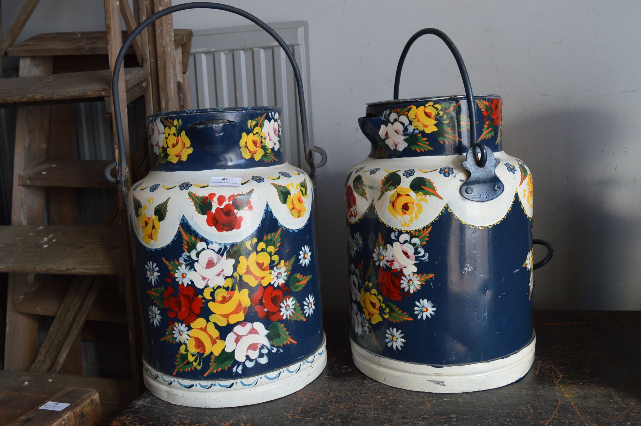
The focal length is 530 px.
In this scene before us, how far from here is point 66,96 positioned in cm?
107

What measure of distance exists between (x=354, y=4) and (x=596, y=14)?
566mm

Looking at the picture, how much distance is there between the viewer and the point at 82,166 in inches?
57.6

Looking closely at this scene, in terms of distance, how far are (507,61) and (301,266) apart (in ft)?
2.41

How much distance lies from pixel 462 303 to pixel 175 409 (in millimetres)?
533

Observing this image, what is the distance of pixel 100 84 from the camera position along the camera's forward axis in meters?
1.09

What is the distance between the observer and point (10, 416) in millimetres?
936

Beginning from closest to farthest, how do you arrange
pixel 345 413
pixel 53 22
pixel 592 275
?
1. pixel 345 413
2. pixel 592 275
3. pixel 53 22

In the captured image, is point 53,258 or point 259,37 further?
point 259,37

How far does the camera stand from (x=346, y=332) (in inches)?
48.4

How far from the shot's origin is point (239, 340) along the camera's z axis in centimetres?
91

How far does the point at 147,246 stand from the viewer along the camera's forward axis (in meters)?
0.92

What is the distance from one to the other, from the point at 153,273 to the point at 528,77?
3.14ft

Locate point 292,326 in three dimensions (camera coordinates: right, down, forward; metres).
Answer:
(-0.05, 0.20, 0.95)

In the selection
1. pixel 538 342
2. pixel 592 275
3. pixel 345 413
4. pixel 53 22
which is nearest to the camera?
pixel 345 413

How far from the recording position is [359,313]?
3.31 ft

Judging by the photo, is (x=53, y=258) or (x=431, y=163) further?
(x=53, y=258)

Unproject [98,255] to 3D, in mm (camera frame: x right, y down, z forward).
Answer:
(-493, 94, 1179)

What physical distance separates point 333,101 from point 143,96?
1.64 feet

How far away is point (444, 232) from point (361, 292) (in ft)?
0.69

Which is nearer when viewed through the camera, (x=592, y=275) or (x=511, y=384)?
(x=511, y=384)

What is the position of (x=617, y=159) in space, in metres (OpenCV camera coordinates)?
(0.69, -0.12, 1.24)

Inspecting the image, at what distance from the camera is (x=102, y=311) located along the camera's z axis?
1.50 meters
